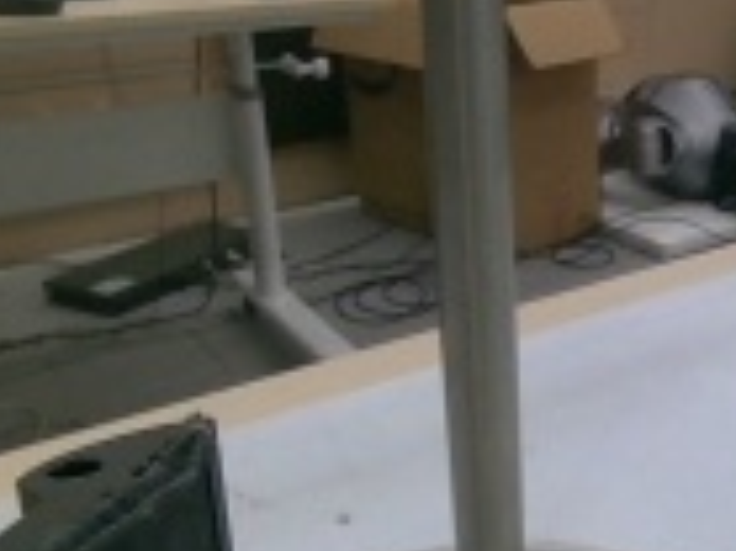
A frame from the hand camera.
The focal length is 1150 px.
Camera-to-spot at [606, 45] range? [m]
=> 2.37
How much distance separates the camera from the spot at [336, 50]? [m]
=> 2.47
Give me the range from the camera to the spot at [362, 474]. [m]
=> 0.46
camera distance: the spot at [283, 119] less than the spot at [675, 347]?
=> No
In this picture, how far from the camera is the spot at [728, 225]? [m]
=> 2.46
depth of the spot at [728, 2]
[m]
=> 3.23
